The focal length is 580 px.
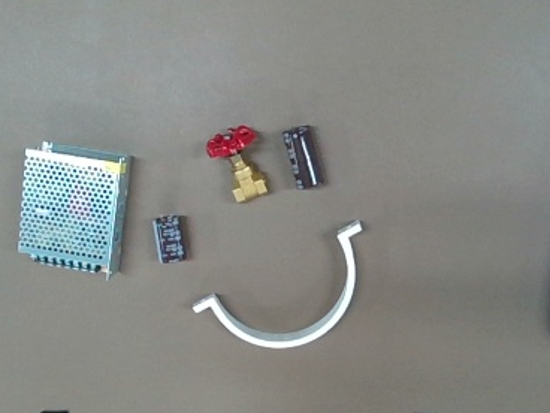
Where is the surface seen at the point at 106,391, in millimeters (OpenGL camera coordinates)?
(-194, -213, -661)

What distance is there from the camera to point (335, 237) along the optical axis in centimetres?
62.4

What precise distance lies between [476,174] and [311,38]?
0.222m

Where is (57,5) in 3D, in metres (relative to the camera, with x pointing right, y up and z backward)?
(-0.225, 0.208, -0.606)

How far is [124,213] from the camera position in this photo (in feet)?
2.066

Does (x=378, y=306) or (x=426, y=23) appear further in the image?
(x=378, y=306)

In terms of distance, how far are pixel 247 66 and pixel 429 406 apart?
0.423 m

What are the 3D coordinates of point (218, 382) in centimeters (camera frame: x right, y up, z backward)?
(-6.4, -20.0, -65.2)

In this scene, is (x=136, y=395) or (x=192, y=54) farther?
(x=136, y=395)

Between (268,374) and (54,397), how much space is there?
0.826 feet

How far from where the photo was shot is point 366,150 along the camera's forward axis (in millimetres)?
609

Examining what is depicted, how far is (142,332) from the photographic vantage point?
0.649 m

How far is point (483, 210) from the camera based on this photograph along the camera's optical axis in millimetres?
611

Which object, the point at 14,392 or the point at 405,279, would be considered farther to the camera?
the point at 14,392

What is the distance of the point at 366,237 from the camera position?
62.1 centimetres

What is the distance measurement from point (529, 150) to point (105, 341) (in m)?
0.507

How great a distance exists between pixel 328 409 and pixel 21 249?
380mm

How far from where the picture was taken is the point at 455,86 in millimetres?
596

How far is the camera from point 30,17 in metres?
0.609

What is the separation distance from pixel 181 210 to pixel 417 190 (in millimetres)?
253

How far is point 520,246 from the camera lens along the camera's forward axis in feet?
2.013
